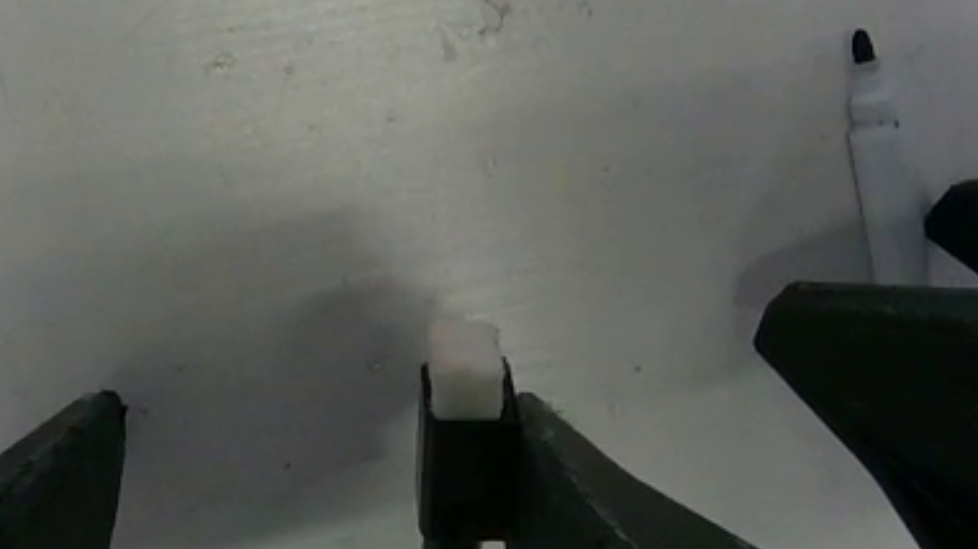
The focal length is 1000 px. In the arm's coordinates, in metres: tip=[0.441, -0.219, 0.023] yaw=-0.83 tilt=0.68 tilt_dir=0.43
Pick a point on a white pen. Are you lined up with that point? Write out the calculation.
White pen: pixel (889, 191)
Where the gripper would land if it went straight down: (308, 383)
Error right in the picture ≈ 0.107 m
Error up in the picture ≈ 0.028 m
Picture right, in the arm's axes = (cos(yaw), sin(yaw)) = (cos(-0.83), sin(-0.83)) = (0.675, -0.738)
Picture up, in the arm's axes = (-sin(yaw), cos(yaw)) = (0.738, 0.675)
Move = error right * picture right + error up * picture up = 0.107 * (0.675, -0.738) + 0.028 * (0.738, 0.675) = (0.093, -0.060) m
Goal = tip + move = (0.441, -0.219) + (0.093, -0.060) = (0.534, -0.279) m
Length of the move = sqrt(0.093^2 + (-0.060)^2) = 0.111 m
Lined up (within 0.02 m)? 0.111 >= 0.02, so no
